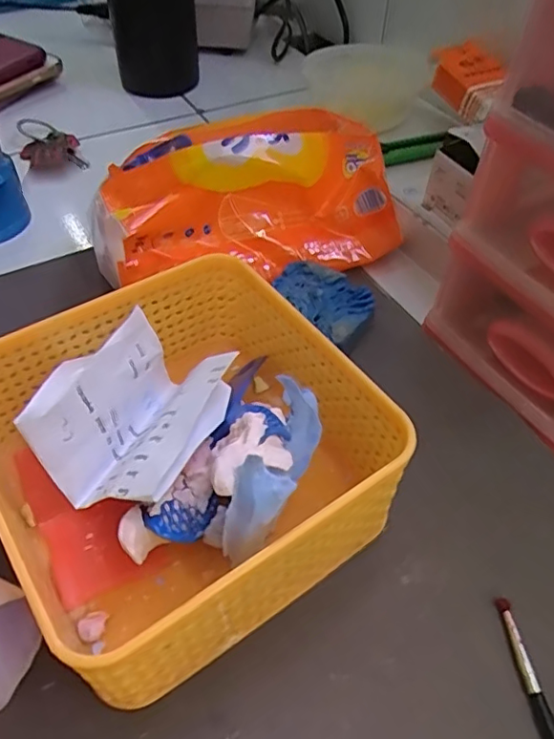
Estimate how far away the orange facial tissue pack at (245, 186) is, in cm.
32.8
